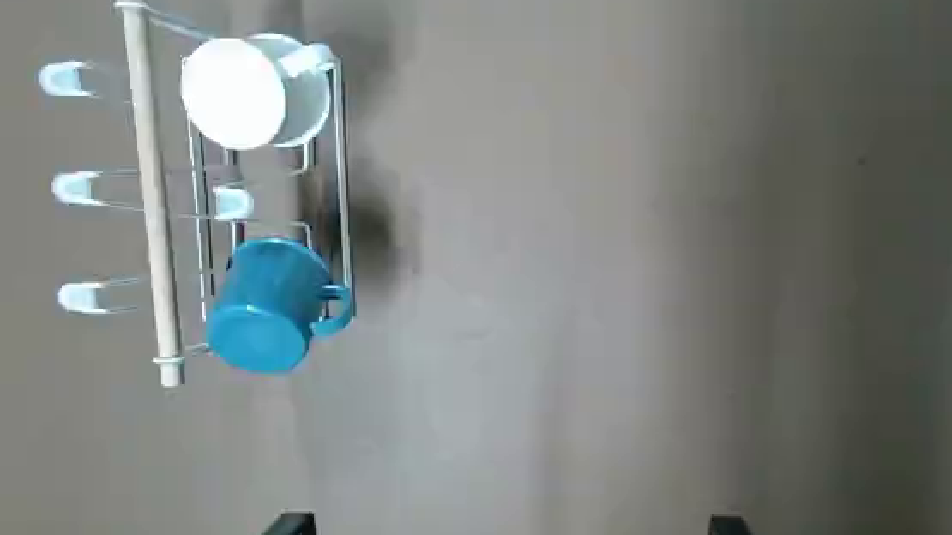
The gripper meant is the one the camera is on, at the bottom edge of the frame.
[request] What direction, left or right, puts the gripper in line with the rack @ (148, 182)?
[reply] Looks like left.
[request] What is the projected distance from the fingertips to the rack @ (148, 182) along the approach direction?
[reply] The rack @ (148, 182): 24.7 cm.
